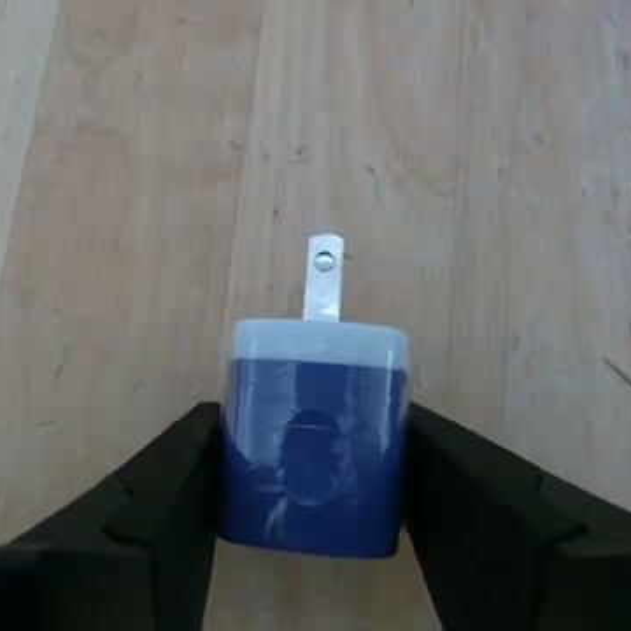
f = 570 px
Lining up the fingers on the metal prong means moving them 0.2 cm right and 3.0 cm up.
